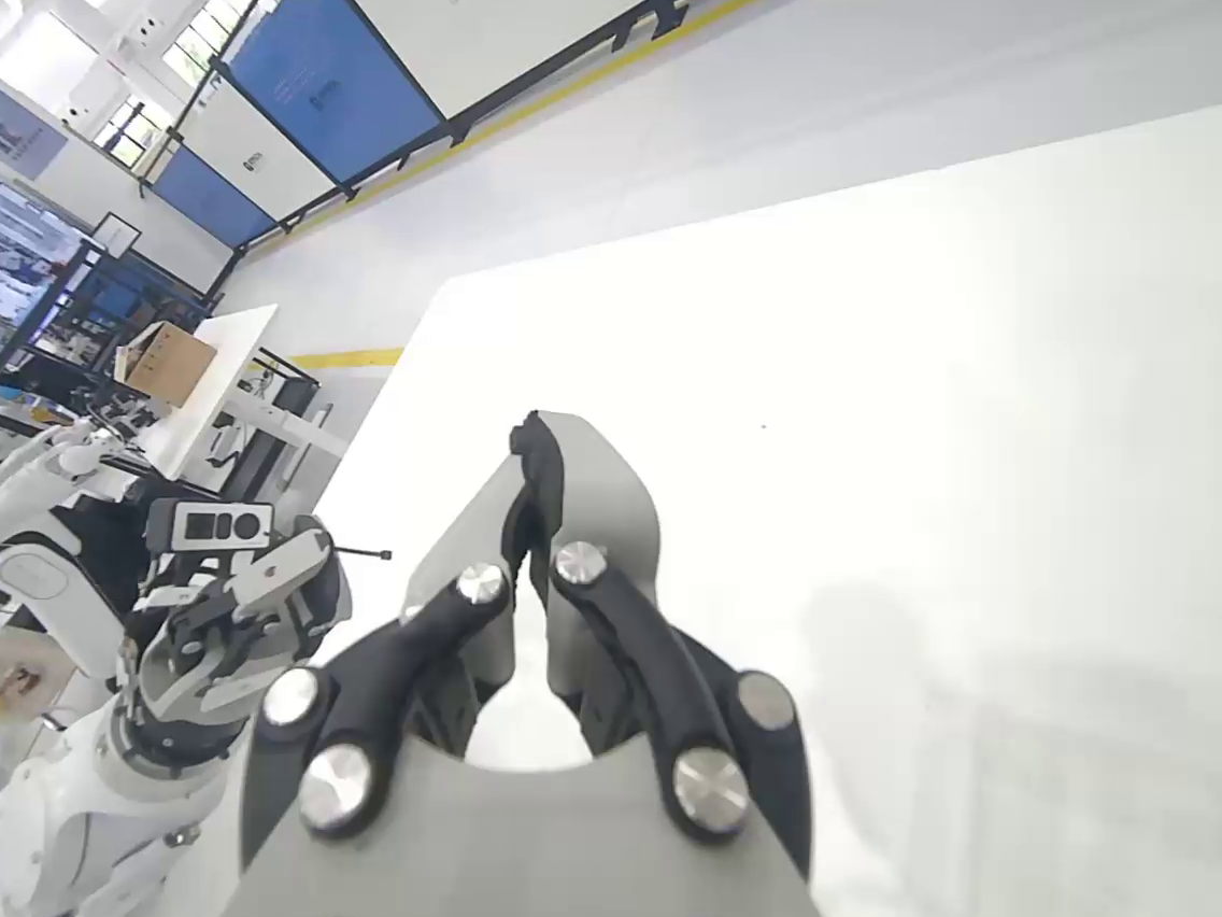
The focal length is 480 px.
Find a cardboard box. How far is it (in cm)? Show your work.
Location: (162, 364)
Endpoints: (143, 392), (179, 329)
Size in the image = √((179 - 143)² + (392 - 329)²) = 73 px
Actual size ≈ 21.7 cm
Distance = focal length · actual size / size in the image = 480 · 21.7 / 73 = 142.7 cm
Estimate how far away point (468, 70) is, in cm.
246.7
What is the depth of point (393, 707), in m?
0.069
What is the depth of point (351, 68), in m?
2.652
